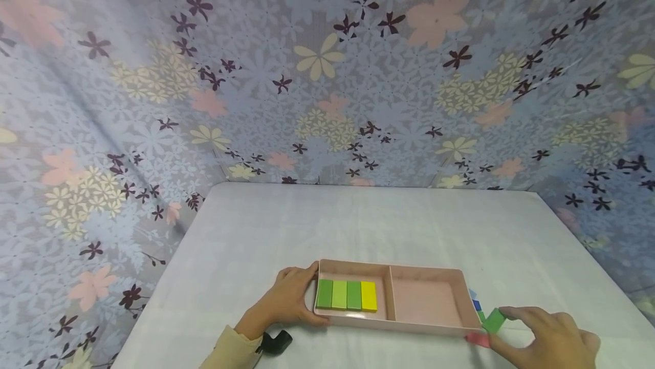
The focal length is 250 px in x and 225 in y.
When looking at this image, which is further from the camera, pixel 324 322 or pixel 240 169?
pixel 240 169

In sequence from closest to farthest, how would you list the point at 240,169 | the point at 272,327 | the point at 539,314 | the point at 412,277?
1. the point at 539,314
2. the point at 272,327
3. the point at 412,277
4. the point at 240,169

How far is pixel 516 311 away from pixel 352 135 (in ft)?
1.562

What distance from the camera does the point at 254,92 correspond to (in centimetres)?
51.6

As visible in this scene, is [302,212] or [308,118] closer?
[308,118]

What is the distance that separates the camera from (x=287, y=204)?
0.732 metres

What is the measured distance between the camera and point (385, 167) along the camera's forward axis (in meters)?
0.694

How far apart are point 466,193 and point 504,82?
0.390 metres

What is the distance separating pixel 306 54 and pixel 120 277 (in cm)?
60.9

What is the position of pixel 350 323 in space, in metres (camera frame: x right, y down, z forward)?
(0.055, 0.281, 0.451)

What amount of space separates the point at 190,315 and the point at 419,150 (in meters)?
0.661

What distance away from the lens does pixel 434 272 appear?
1.708ft

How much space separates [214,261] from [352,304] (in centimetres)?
33.5

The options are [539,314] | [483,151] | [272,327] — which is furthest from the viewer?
[483,151]

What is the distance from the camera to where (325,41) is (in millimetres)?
426

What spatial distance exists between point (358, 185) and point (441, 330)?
0.452 m

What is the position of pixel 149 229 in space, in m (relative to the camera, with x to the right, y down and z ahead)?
(-0.402, 0.118, 0.583)

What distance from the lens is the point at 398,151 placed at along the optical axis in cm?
64.3

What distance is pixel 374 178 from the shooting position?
2.439 feet

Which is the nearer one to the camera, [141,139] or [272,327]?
[272,327]

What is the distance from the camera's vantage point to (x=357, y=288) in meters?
0.519

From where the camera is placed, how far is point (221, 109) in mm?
558

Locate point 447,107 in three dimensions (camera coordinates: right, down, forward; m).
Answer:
(0.268, -0.178, 0.519)
